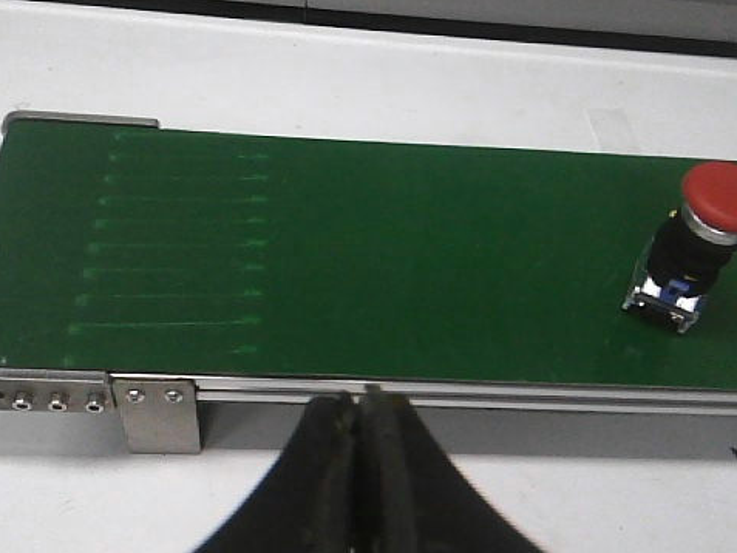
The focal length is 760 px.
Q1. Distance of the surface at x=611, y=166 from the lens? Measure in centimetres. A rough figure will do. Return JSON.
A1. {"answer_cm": 42}

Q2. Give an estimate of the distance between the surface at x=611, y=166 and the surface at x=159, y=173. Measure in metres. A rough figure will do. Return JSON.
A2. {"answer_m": 0.24}

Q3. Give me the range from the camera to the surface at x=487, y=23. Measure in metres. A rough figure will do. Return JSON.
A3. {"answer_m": 0.60}

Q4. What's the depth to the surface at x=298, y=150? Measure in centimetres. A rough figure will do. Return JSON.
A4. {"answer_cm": 40}

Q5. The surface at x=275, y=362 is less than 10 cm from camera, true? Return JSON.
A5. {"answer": false}

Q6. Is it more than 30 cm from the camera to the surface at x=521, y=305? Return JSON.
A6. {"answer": true}

